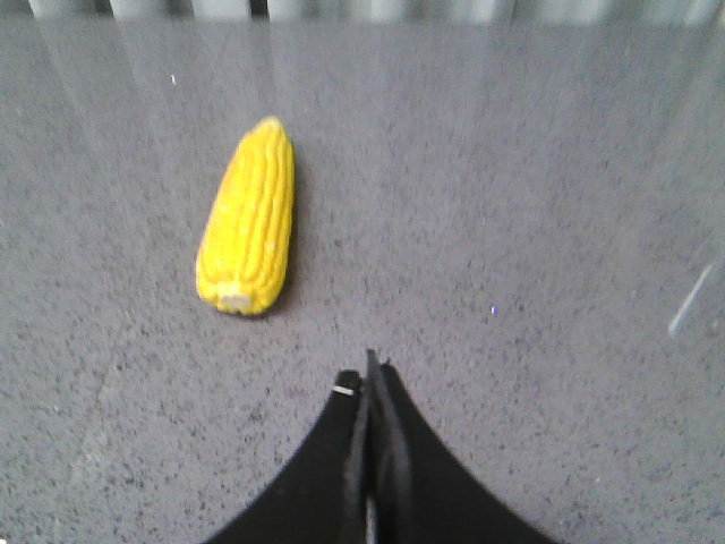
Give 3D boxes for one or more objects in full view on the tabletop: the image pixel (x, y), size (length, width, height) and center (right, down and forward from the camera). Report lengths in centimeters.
1. yellow corn cob: [241, 260]; [16.6, 4.8, 4.5]; [-6.8, -4.2, 36.7] cm

